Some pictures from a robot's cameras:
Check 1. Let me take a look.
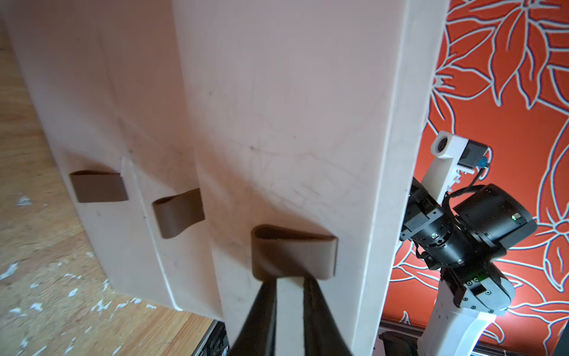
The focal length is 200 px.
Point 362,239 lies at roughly 90 millimetres from the camera.
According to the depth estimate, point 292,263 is 85 millimetres from the camera.
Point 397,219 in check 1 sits 88 millimetres from the camera.
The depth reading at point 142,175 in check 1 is 133 millimetres.
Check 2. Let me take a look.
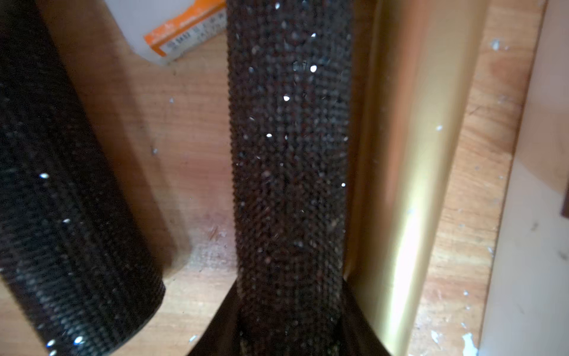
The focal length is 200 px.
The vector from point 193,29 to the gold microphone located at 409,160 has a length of 95 millimetres.
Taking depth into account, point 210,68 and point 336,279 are 97 millimetres apart.
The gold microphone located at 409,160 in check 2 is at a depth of 76 millimetres.
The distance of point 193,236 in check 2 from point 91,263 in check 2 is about 39 millimetres.
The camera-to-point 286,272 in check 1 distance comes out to 86 millimetres.
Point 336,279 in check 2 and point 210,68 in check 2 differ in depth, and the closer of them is point 336,279 in check 2.
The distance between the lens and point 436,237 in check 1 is 279 millimetres.
